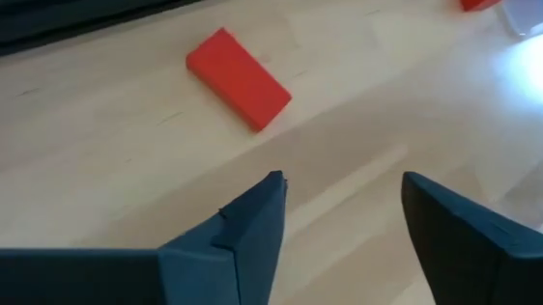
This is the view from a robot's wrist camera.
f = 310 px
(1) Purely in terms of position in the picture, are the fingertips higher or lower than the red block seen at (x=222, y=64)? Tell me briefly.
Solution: In the picture, the fingertips appear lower than the red block seen at (x=222, y=64).
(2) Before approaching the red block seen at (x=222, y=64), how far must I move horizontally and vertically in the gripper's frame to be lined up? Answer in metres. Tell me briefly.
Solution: Go 0.063 m left and 0.032 m up.
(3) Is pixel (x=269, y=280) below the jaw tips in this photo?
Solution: Yes.
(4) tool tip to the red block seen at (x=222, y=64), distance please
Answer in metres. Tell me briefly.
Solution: roughly 0.115 m
